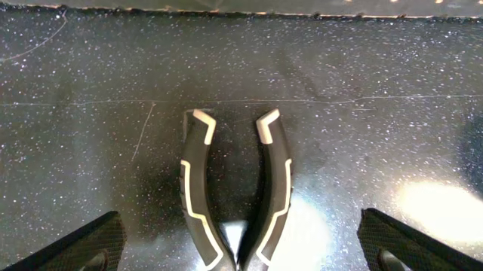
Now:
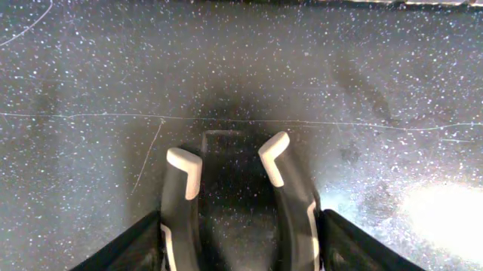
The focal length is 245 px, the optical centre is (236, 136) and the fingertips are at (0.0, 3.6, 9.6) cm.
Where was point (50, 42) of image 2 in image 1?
[65, 49]
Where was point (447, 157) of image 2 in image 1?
[358, 121]
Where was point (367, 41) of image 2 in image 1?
[297, 41]
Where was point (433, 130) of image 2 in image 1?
[348, 103]
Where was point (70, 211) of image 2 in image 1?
[85, 176]
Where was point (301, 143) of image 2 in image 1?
[256, 115]
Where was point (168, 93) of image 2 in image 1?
[157, 84]
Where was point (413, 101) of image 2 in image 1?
[332, 82]
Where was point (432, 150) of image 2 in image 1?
[348, 116]
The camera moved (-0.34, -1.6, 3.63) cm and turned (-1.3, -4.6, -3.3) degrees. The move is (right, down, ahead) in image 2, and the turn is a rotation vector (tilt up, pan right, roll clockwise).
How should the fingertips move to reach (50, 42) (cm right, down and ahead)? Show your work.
Same point in image 1: (65, 49)
Lens distortion: small
Without the rotation = (65, 49) rotated by (1.3, 4.6, 3.3) degrees = (97, 38)
Disparity in x = 97 − 50 = 47 px
Pixels from centre = 97 − 236 = -139 px
Depth = (focal length × move right − pixels from centre × move ahead) / disparity = (245 × (-0.34) − (-139) × 3.63) / 47 = (-83.3 − (-504.57)) / 47 = 421.27 / 47 = 9.0 cm
Right of the camera = (x − centre x) × depth / focal length = (50 − 236) × 9.0 / 245 = -6.8 cm
Down from the camera = (y − centre y) × depth / focal length = (42 − 136) × 9.0 / 245 = -3.5 cm
From the fingertips = (right, down, depth) − fingertips = (-6.8, -3.5, 9.0) − (0.0, 3.6, 9.6) = (-6.8, -7.1, -0.6) cm
Would the fingertips close on that exact spot? no
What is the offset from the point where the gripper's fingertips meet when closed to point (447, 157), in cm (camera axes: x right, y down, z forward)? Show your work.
Same point in image 1: (358, 121)
Lens distortion: small
Without the rotation = (358, 121) rotated by (1.3, 4.6, 3.3) degrees = (385, 123)
Disparity in x = 385 − 447 = -62 px
Pixels from centre = 385 − 236 = 149 px
Depth = (focal length × move right − pixels from centre × move ahead) / disparity = (245 × (-0.34) − 149 × 3.63) / (-62) = (-83.3 − 540.87) / (-62) = -624.17 / (-62) = 10.1 cm
Right of the camera = (x − centre x) × depth / focal length = (447 − 236) × 10.1 / 245 = 8.7 cm
Down from the camera = (y − centre y) × depth / focal length = (157 − 136) × 10.1 / 245 = 0.9 cm
From the fingertips = (right, down, depth) − fingertips = (8.7, 0.9, 10.1) − (0.0, 3.6, 9.6) = (8.7, -2.7, 0.5) cm
Would the fingertips close on that exact spot? no
